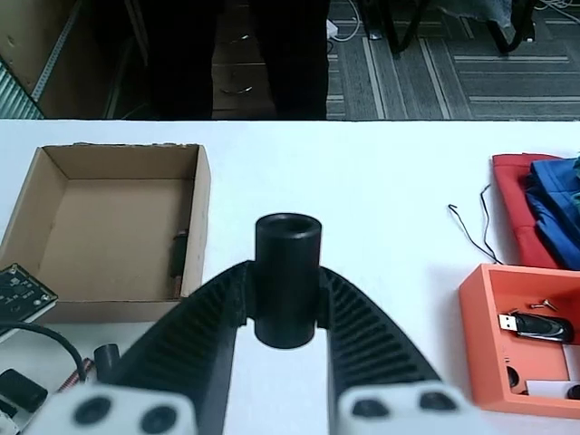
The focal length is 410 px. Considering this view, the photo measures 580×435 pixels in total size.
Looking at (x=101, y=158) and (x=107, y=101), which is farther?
(x=107, y=101)

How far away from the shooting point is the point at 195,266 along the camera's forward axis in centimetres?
32.7

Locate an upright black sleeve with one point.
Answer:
(289, 271)

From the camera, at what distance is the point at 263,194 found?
407 millimetres

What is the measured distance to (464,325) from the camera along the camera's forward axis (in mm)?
342

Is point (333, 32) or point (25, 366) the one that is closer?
point (25, 366)

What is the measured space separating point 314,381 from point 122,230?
0.721ft

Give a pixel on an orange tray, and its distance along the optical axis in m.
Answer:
[518, 353], 0.327 m

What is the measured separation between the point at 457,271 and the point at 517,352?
3.12 inches

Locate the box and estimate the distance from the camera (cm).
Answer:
(118,154), 38.0 cm

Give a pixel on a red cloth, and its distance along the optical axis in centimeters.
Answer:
(515, 199), 39.1 centimeters

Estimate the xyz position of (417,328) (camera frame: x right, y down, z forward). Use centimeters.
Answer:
(9.9, 9.2, 34.1)

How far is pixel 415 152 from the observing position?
0.437 metres

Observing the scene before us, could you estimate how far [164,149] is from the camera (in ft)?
1.228

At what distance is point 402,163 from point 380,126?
0.055 m

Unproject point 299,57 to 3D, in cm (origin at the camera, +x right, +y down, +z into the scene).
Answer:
(0.2, -34.8, 88.9)

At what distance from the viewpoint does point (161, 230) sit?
38.2cm

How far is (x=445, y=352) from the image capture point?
332 mm

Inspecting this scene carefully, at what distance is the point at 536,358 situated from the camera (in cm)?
32.6

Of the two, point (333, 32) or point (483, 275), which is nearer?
point (483, 275)

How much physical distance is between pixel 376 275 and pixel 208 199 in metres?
0.177
